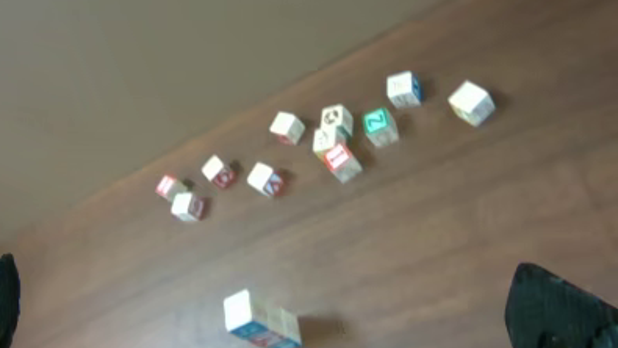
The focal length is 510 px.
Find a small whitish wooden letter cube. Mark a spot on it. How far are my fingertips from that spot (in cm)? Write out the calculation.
Where the fingertips would meet: pixel (261, 287), depth: about 9.5 cm
Small whitish wooden letter cube: pixel (471, 101), depth: about 54.4 cm
Ahead = object depth - fingertip depth = 54.4 - 9.5 = 44.9 cm
Right of the fingertips: about 22.5 cm
Down from the fingertips: about -3.4 cm
Total distance = sqrt(ahead^2 + right^2 + down^2) = sqrt(44.9^2 + 22.5^2 + (-3.4)^2) = 50.3 cm
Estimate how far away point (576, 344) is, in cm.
7.5
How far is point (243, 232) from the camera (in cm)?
65.9
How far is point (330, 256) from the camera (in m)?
0.56
